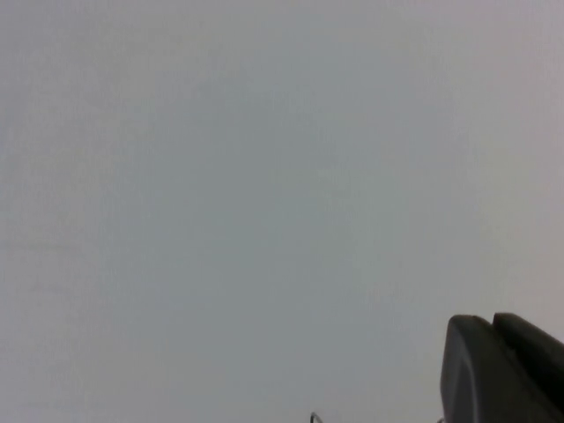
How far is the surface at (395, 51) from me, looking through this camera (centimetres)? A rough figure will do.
51 centimetres.
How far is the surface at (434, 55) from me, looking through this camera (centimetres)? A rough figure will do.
52 centimetres.
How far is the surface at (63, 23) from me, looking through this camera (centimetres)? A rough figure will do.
51 centimetres.
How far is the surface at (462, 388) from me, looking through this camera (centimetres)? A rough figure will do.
10 centimetres.
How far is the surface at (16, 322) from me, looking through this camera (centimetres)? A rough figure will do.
54 centimetres.
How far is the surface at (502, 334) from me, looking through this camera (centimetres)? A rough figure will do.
10 centimetres.
